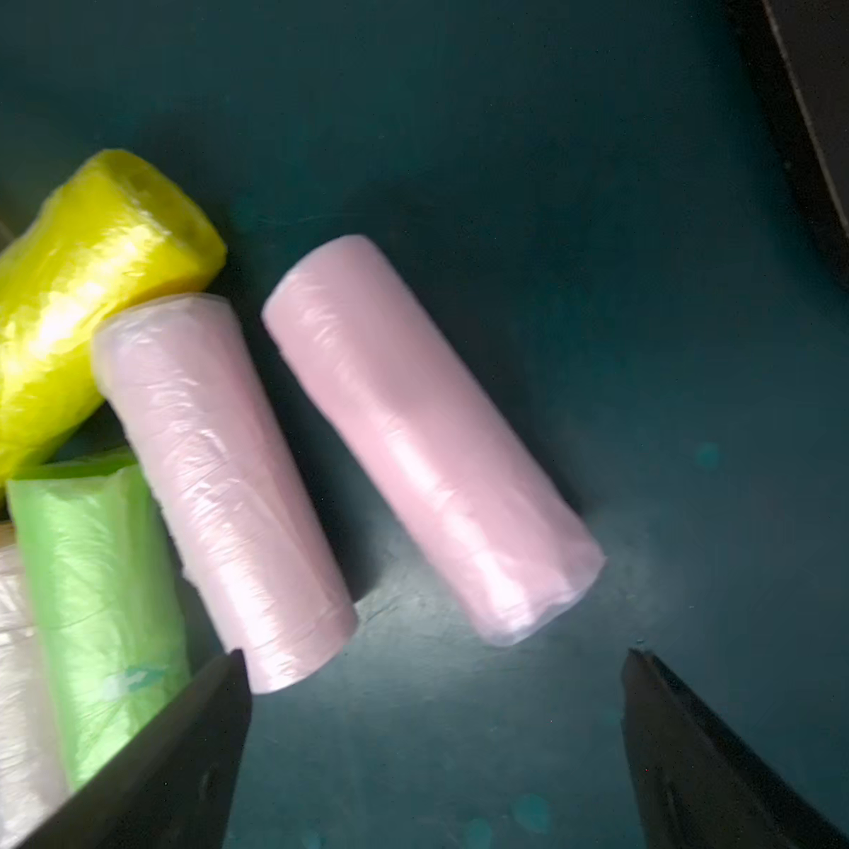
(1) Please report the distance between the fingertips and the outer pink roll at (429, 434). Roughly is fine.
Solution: That's about 3 inches.
